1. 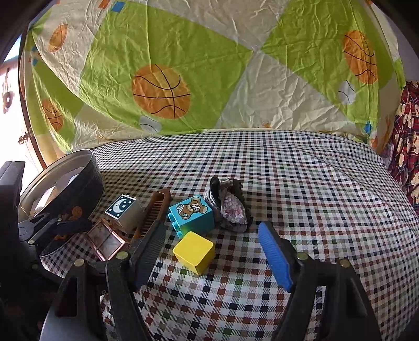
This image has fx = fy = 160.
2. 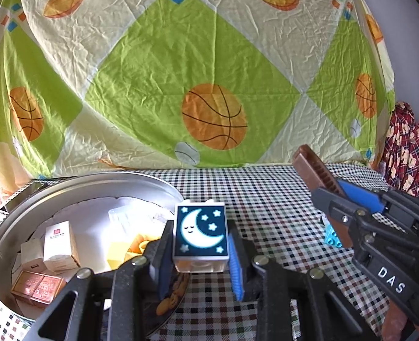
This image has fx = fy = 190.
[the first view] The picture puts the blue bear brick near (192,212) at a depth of 0.163m.
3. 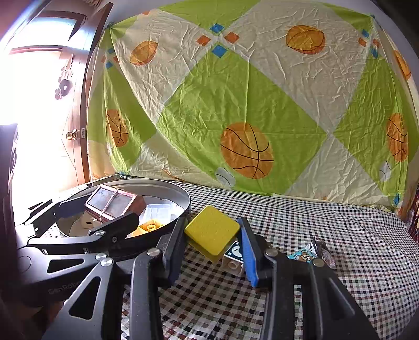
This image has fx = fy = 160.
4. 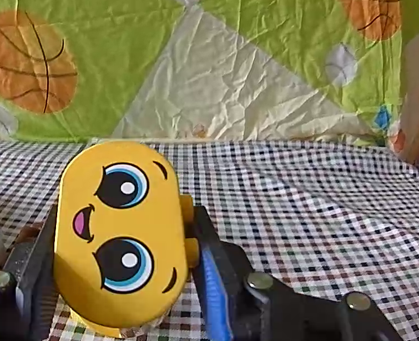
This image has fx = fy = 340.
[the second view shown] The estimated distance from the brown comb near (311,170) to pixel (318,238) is 0.158m.
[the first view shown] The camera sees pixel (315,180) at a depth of 0.225m.
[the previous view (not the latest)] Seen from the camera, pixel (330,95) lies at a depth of 0.306m.
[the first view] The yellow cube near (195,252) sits 0.132m from the camera.
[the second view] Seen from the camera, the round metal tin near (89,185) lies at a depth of 0.273m.
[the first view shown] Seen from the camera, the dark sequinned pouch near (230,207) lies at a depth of 0.165m.
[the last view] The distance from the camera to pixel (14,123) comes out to 0.463m.
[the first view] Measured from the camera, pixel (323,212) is 0.173m away.
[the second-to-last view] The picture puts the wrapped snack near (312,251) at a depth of 0.189m.
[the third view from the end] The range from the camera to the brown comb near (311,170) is 0.139m.
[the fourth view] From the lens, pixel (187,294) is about 0.243m away.
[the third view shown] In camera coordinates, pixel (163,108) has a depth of 0.470m.
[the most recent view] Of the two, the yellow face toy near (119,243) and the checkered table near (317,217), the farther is the checkered table.
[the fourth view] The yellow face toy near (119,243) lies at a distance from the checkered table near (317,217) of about 0.306m.
